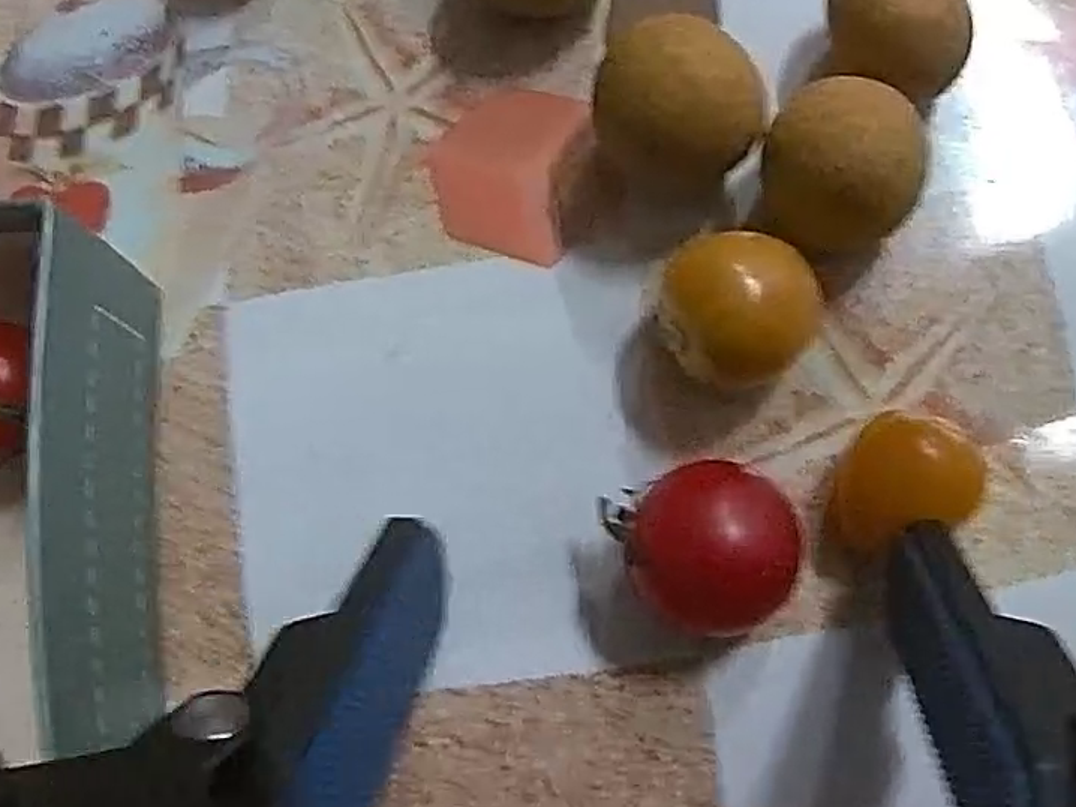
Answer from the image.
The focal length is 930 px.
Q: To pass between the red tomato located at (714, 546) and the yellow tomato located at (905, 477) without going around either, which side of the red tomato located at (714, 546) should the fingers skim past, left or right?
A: Right
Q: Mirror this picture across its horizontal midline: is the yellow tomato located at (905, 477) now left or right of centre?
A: Right
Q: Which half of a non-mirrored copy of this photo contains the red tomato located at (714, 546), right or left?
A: Right
